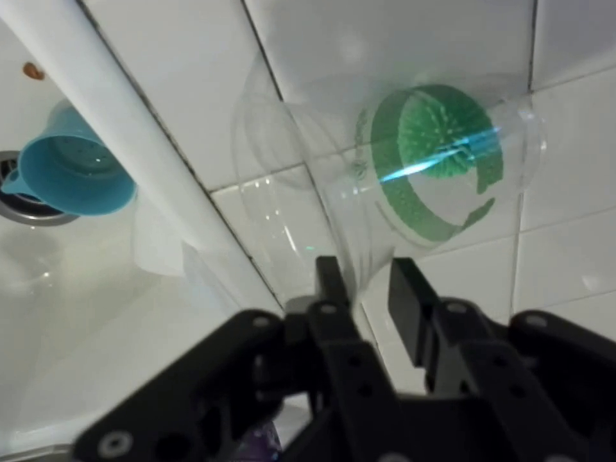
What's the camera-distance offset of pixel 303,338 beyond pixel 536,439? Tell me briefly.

Around 1.8 inches deeper.

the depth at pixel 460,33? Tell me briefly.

Looks like 8.0 inches.

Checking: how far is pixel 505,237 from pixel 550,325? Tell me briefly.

The distance is about 8.1 inches.

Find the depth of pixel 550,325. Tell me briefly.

It's roughly 4.7 inches from the lens.

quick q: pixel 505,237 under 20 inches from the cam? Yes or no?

yes

